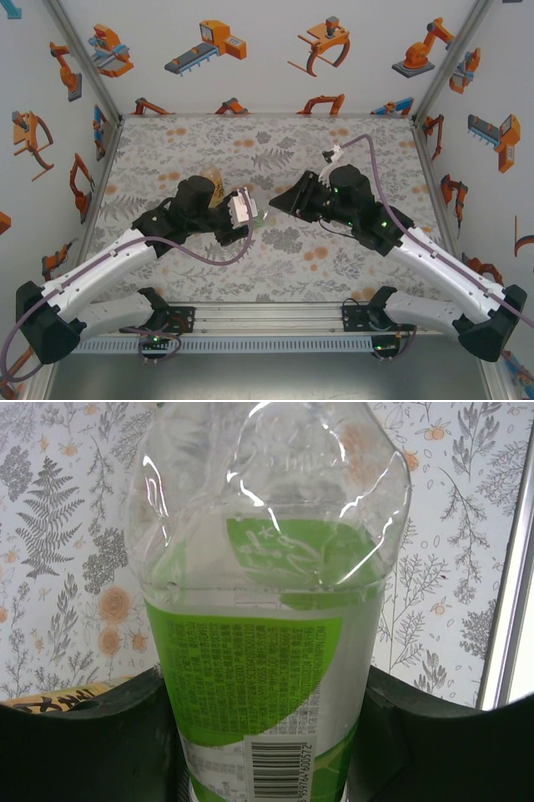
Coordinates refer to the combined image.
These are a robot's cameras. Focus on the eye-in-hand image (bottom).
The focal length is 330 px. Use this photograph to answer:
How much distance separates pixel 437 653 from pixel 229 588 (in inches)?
11.37

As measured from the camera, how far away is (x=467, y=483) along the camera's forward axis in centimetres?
30.3

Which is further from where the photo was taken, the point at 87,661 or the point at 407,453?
the point at 87,661

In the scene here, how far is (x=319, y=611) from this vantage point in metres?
0.06

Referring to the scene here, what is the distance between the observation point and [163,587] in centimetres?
6.5

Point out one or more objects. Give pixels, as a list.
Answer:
- clear bottle [267,652]

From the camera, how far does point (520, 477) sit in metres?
0.29

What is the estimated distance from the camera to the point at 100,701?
77 millimetres

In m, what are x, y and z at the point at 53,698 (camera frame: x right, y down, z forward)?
(-0.151, 0.069, 0.233)

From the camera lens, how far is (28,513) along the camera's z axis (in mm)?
414

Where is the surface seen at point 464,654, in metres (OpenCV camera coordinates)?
(0.179, 0.046, 0.290)

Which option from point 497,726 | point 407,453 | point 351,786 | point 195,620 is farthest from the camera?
point 407,453

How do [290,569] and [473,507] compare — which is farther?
[473,507]

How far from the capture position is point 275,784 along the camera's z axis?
0.09 m

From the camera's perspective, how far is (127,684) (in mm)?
90

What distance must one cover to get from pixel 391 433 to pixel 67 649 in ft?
1.40

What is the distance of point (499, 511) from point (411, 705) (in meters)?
0.30

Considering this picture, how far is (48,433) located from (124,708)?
0.49 metres
